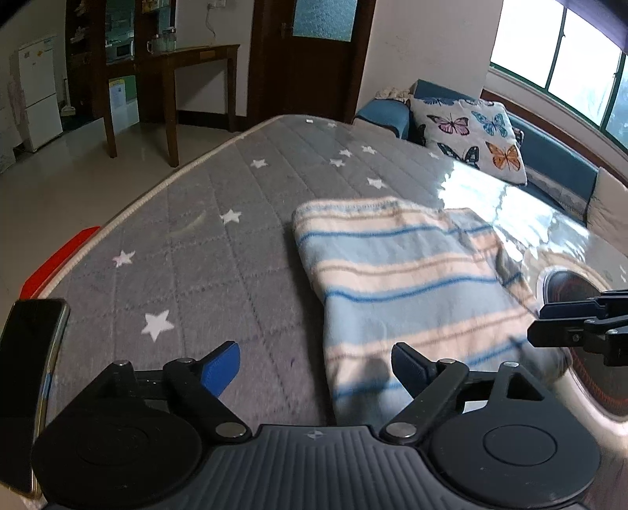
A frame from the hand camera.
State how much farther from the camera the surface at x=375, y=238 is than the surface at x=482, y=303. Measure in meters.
0.05 metres
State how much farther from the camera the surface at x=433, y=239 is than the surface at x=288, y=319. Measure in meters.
0.04 metres
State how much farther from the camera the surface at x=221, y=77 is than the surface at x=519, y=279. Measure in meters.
1.64 metres
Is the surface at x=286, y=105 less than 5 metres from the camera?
Yep
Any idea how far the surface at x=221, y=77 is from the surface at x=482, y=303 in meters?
2.51 metres
